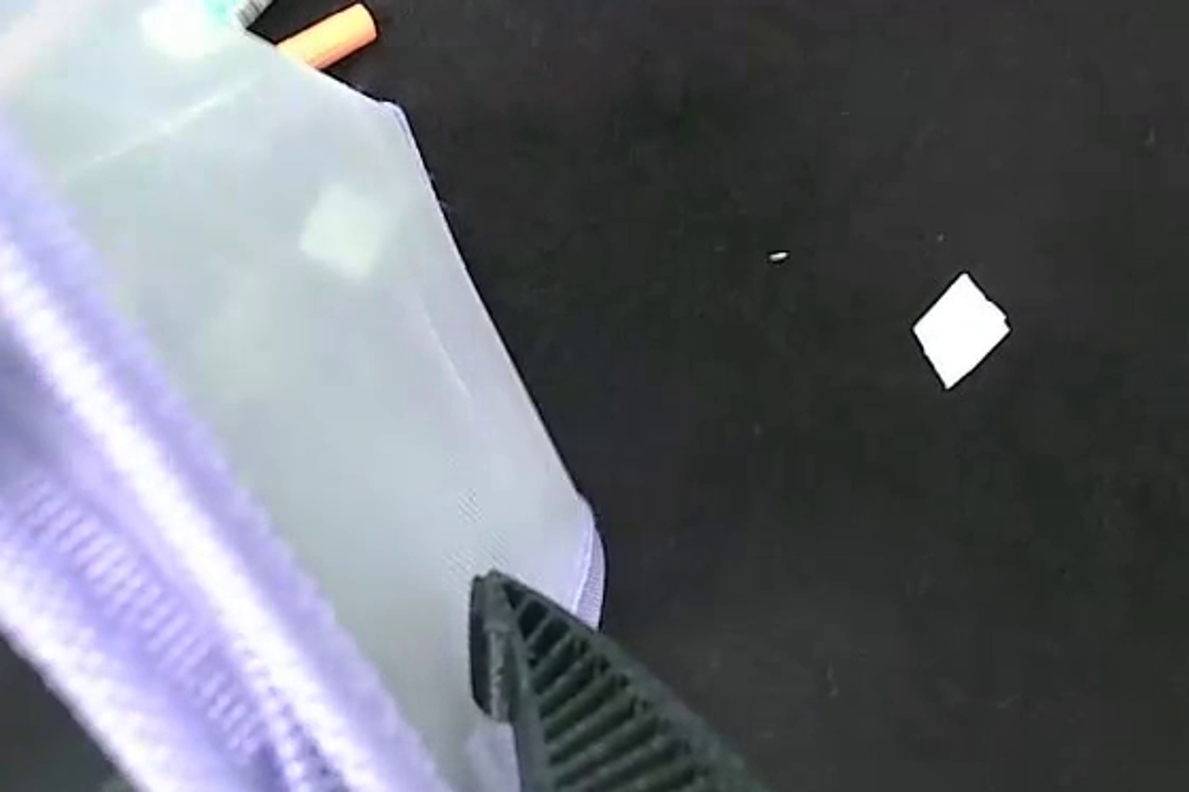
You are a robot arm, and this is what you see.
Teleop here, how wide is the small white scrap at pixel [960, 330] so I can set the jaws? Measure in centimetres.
2.3 cm
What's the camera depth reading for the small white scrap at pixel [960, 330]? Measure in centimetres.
27.2 cm
